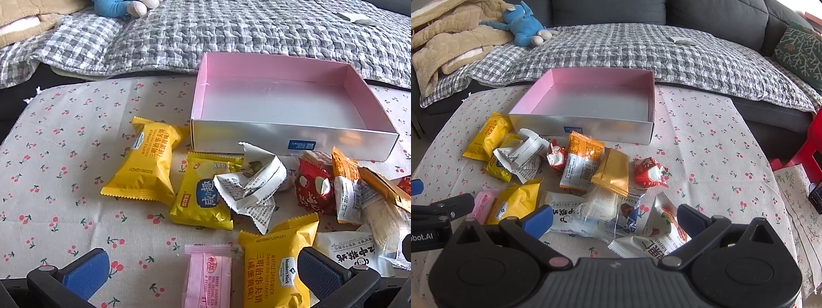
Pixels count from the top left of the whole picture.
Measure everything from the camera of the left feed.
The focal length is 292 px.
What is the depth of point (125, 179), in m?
0.283
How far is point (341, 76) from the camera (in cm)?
44.0
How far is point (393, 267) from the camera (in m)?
0.213
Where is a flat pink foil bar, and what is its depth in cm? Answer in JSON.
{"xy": [206, 287], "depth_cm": 21.0}
